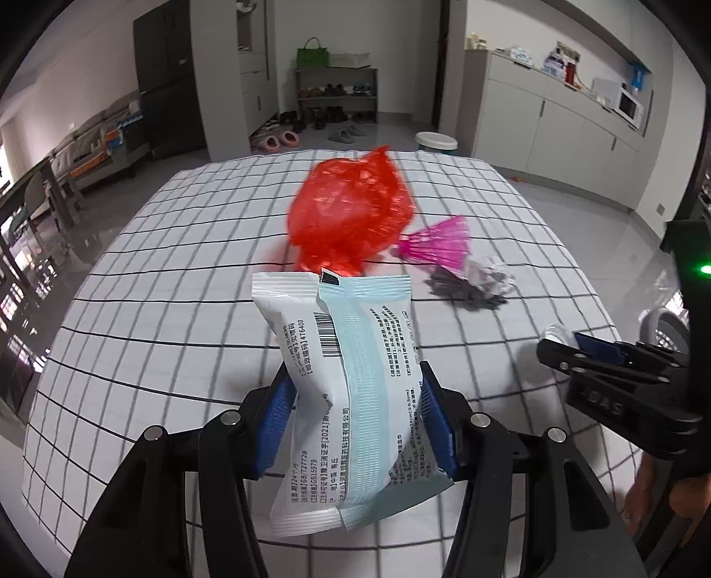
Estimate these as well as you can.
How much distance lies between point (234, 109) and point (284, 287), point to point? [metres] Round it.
2.01 metres
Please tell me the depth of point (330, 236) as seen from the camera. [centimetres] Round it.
18 centimetres
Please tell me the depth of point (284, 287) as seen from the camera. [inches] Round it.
4 inches
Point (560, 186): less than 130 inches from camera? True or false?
True
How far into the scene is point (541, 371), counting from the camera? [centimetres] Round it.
18 centimetres
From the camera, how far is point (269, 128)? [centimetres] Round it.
199 centimetres
